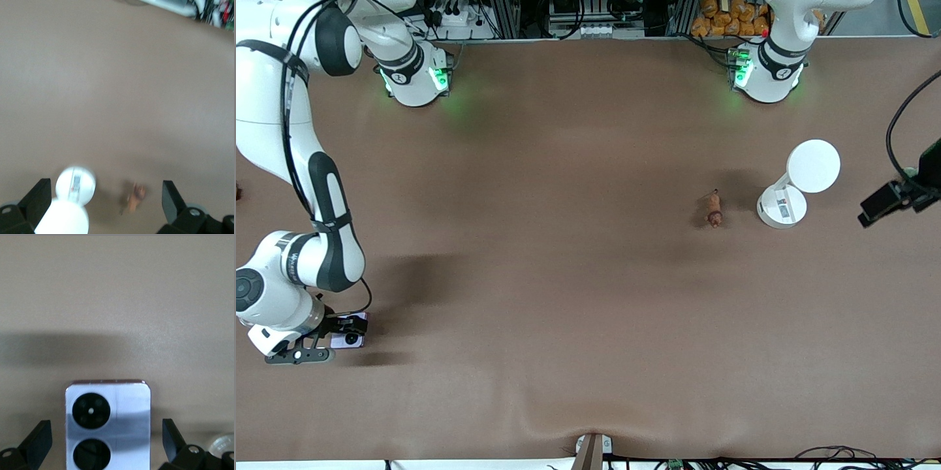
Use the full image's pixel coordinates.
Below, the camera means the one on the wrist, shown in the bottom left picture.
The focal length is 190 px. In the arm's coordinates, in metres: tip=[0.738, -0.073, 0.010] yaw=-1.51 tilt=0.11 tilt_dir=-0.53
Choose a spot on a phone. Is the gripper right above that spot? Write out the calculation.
Phone: at (108, 416)
Spot straight below the gripper: (107, 422)
Gap right in the image ~ 0.001 m
Gap up in the image ~ 0.006 m
Image right, in the arm's axes = (cos(yaw), sin(yaw)) = (cos(-1.51), sin(-1.51)) = (0.061, -0.998)
Image up, in the arm's axes = (-sin(yaw), cos(yaw)) = (0.998, 0.061)
Move = gap right * image right + gap up * image up = 0.001 * (0.061, -0.998) + 0.006 * (0.998, 0.061) = (0.006, -0.001) m
Target = tip + move = (0.738, -0.073) + (0.006, -0.001) = (0.744, -0.074) m
Length of the move = sqrt(0.006**2 + (-0.001)**2) = 0.006 m
Lined up (within 0.02 m)? 0.006 < 0.02, so yes
